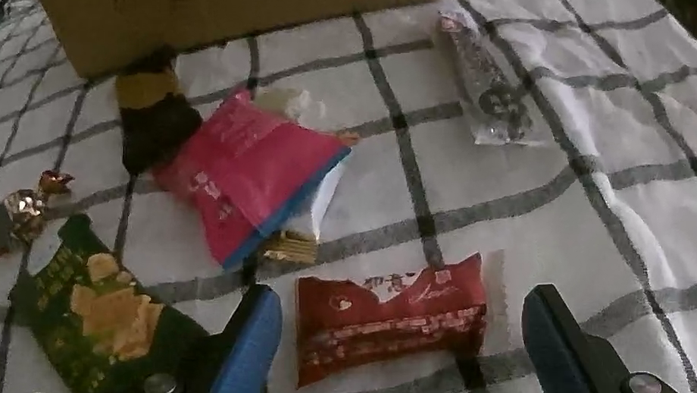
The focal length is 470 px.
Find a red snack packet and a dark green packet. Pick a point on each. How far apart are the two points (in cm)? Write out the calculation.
Red snack packet: at (379, 319), depth ≈ 11.4 cm
Dark green packet: at (93, 322), depth ≈ 12.3 cm
Offset in the image plane ≈ 9.6 cm
Depth offset = 12.3 − 11.4 = 0.9 cm
Distance = √(offset in the image plane² + depth offset²) = √(9.6² + 0.9²) = 9.6 cm
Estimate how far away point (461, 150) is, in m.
0.17
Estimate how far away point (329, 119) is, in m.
0.19
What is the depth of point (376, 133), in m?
0.18
